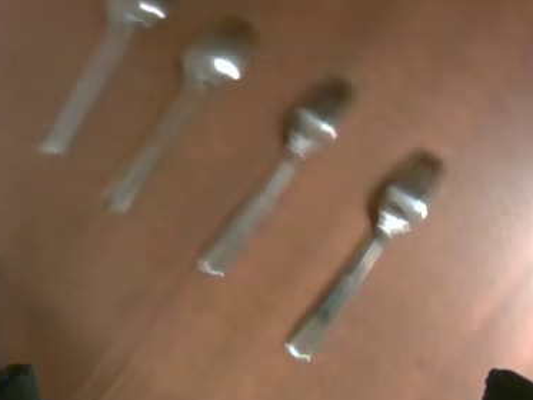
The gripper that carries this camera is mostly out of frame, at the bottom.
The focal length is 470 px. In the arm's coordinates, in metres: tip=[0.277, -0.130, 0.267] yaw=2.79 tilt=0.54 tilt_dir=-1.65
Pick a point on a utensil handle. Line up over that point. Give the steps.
Utensil handle: pixel (303, 345)
Going straight down, the gripper lands at: (312, 294)
Error right in the picture ≈ -0.008 m
Error up in the picture ≈ -0.040 m
Picture right, in the arm's axes = (cos(yaw), sin(yaw)) = (cos(2.79), sin(2.79)) = (-0.939, 0.344)
Picture up, in the arm's axes = (-sin(yaw), cos(yaw)) = (-0.344, -0.939)
Move = error right × picture right + error up × picture up = -0.008 × (-0.939, 0.344) + (-0.040) × (-0.344, -0.939) = (0.021, 0.035) m
Goal = tip + move = (0.277, -0.130) + (0.021, 0.035) = (0.298, -0.095) m
Length of the move = √(0.021² + 0.035²) = 0.041 m
Lined up before the move (within 0.02 m)? 0.041 ≥ 0.02, so no
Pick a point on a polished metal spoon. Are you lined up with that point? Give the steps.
Polished metal spoon: pixel (405, 199)
Going straight down, the gripper lands at: (312, 294)
Error right in the picture ≈ 0.071 m
Error up in the picture ≈ 0.074 m
Picture right, in the arm's axes = (cos(yaw), sin(yaw)) = (cos(2.79), sin(2.79)) = (-0.939, 0.344)
Picture up, in the arm's axes = (-sin(yaw), cos(yaw)) = (-0.344, -0.939)
Move = error right × picture right + error up × picture up = 0.071 × (-0.939, 0.344) + 0.074 × (-0.344, -0.939) = (-0.092, -0.045) m
Goal = tip + move = (0.277, -0.130) + (-0.092, -0.045) = (0.185, -0.175) m
Length of the move = √((-0.092)² + (-0.045)²) = 0.102 m
Lined up (within 0.02 m)? 0.102 ≥ 0.02, so no
